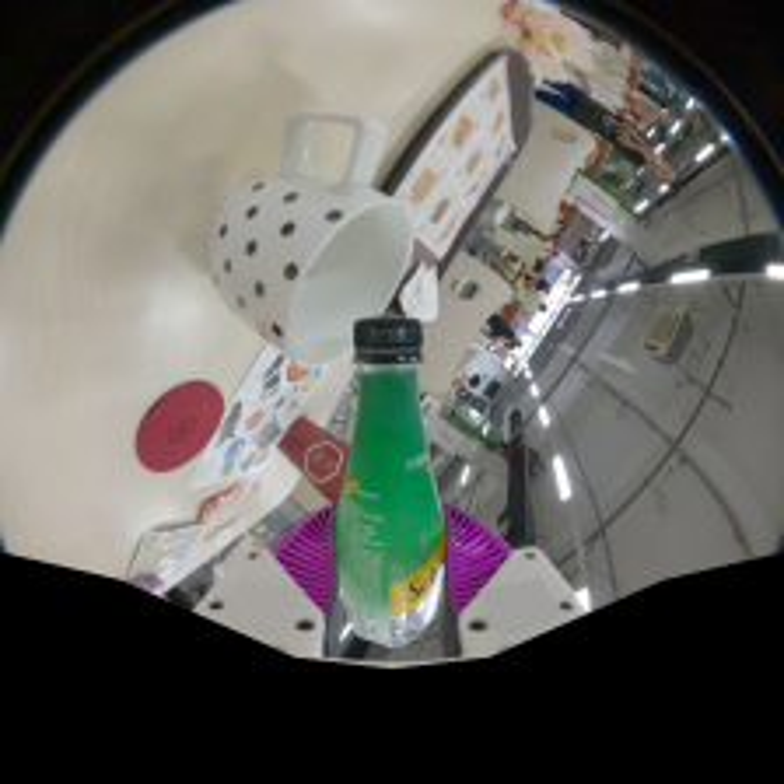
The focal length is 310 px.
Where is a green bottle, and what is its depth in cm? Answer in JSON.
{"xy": [390, 491], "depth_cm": 9.9}
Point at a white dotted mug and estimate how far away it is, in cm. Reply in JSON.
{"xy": [309, 246], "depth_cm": 11.7}
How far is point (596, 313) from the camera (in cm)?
565.9
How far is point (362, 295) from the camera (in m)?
0.189
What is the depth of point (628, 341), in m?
4.157
